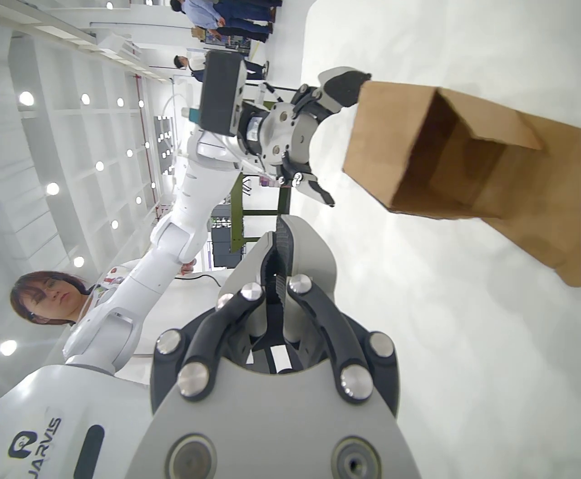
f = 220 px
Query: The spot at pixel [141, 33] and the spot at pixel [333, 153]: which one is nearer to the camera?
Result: the spot at pixel [333, 153]
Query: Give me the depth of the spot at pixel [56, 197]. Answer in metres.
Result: 3.919 metres
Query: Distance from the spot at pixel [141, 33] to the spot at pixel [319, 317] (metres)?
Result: 5.921 metres
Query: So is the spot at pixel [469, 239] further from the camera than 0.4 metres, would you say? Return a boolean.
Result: false
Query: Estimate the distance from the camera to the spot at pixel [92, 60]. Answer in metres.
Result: 4.263 metres
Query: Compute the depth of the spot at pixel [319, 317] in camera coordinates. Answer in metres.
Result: 0.072 metres
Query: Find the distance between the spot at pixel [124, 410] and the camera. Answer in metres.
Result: 0.293 metres
